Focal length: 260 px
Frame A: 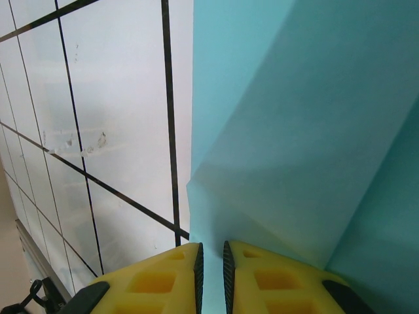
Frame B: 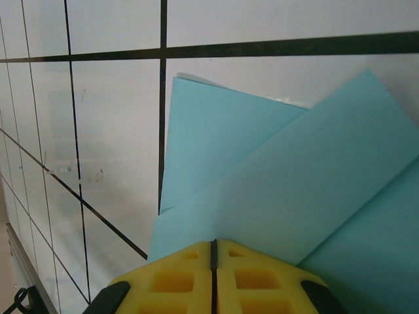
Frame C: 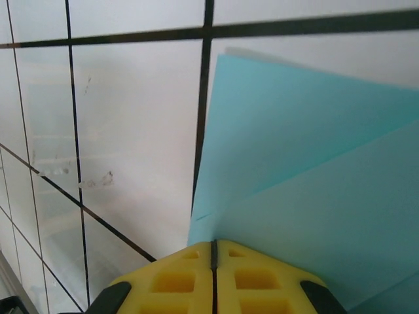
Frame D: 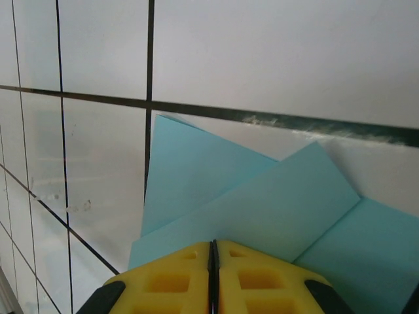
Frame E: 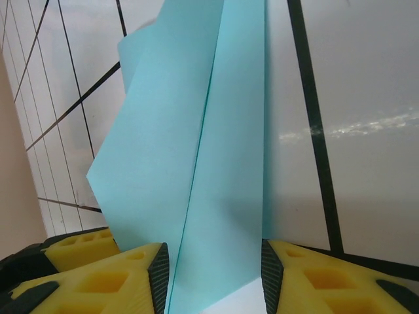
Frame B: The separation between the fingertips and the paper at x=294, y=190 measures 4.0 centimeters.
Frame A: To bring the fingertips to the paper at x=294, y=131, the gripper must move 2.0 centimeters to the right, 4.9 centimeters up and 0.6 centimeters back.
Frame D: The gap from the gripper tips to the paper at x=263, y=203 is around 2.9 centimeters.
